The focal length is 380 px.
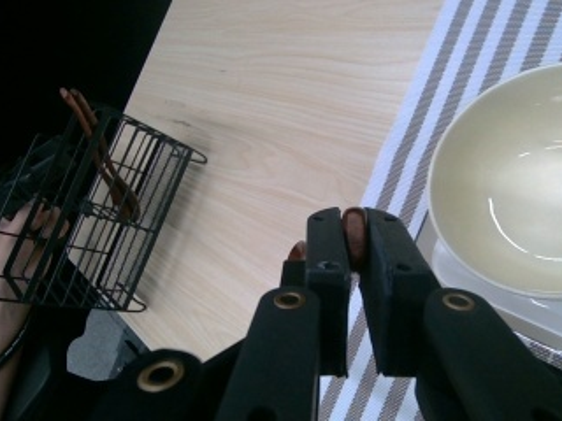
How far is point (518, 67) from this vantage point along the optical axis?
0.264 metres

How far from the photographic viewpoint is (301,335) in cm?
6.1

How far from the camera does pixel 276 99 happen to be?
1.388 ft

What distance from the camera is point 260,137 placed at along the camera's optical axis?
1.388ft

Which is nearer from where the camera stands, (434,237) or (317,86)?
(434,237)

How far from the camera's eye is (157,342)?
44.4cm

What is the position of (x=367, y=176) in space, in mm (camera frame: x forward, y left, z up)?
(322, -74, 29)

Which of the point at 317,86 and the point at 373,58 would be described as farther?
the point at 317,86

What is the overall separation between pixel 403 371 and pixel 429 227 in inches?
8.36

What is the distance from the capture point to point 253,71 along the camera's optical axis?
0.463 m

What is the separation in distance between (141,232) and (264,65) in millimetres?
271

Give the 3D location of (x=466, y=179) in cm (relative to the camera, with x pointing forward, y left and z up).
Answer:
(22.5, -11.3, 1.9)

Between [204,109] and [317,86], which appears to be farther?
[204,109]

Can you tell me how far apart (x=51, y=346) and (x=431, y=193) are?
54.3 centimetres

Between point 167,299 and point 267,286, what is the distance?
0.153 metres

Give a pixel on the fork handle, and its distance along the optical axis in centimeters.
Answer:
(355,244), 10.1 centimeters

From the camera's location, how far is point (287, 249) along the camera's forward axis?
1.170 ft

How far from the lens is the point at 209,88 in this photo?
51.4cm
